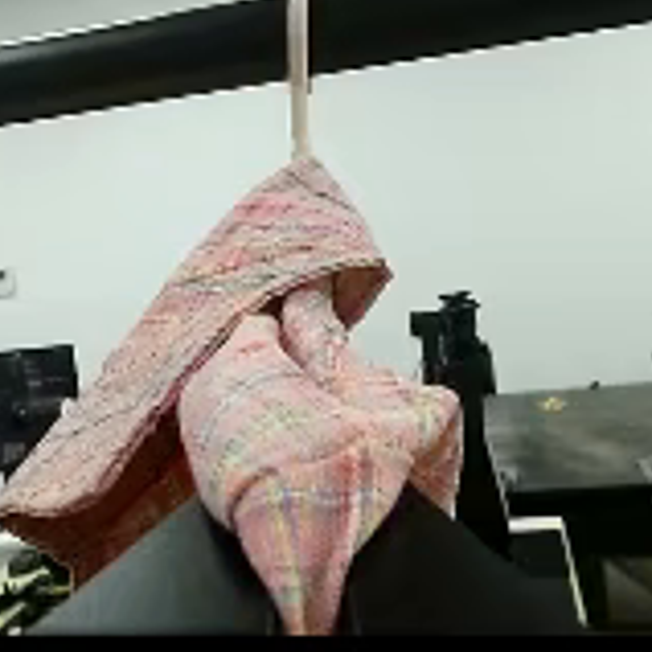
- camera distance the surface at (x=63, y=235) minus the surface at (x=498, y=38): 2.45m.
- the surface at (x=112, y=235) depth: 2.66m.
- the surface at (x=416, y=116) z distance from camera: 2.52m.
- distance from camera to the surface at (x=572, y=239): 2.44m.
- the surface at (x=490, y=211) depth (from camera): 2.48m.
- the surface at (x=494, y=309) depth estimate: 2.47m.
